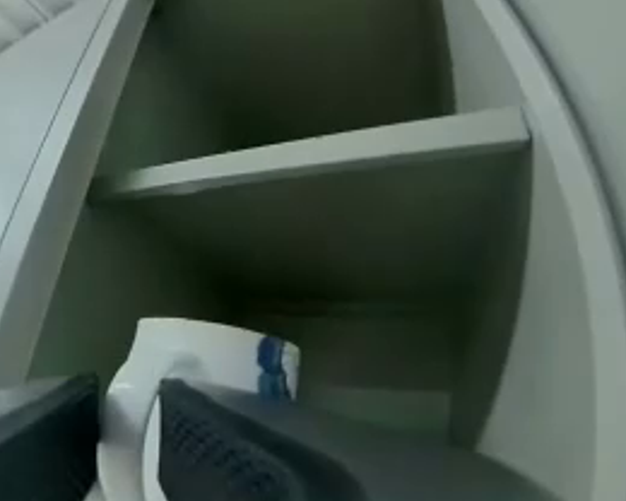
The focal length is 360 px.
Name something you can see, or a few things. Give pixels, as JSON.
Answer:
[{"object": "cup", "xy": [208, 350]}]

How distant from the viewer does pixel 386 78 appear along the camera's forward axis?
40.2 cm

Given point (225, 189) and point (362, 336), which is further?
point (362, 336)

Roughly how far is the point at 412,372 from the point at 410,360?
14mm

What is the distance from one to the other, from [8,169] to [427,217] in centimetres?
29.9

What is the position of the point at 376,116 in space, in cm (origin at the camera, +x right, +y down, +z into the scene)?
(8.4, -15.7, 45.3)

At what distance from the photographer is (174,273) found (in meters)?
0.326

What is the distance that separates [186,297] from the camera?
35.1 centimetres

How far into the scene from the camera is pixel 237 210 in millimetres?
251

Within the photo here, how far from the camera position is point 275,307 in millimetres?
520

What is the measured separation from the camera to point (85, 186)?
201 millimetres

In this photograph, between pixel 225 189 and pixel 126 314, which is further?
pixel 126 314

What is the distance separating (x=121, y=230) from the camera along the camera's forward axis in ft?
0.822

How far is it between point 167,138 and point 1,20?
1.803 m

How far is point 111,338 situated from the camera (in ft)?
0.767

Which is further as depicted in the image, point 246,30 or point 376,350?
point 376,350

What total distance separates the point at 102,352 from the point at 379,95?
389mm

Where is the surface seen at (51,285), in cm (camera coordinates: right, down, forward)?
(-14.5, 2.6, 17.3)
